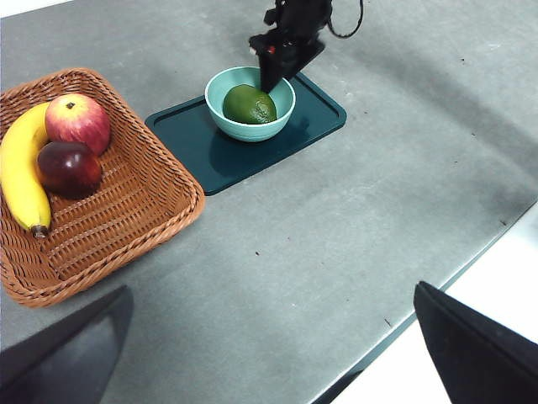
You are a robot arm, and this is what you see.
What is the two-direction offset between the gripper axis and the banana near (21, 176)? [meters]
0.273 m left / 0.047 m down

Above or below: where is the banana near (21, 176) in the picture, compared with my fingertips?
above

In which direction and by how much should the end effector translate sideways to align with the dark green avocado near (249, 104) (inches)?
1.4 in left

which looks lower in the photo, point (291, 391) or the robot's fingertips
point (291, 391)

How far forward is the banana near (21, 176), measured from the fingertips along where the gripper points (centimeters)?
about 29.0 cm

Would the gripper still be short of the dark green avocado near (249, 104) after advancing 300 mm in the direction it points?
yep

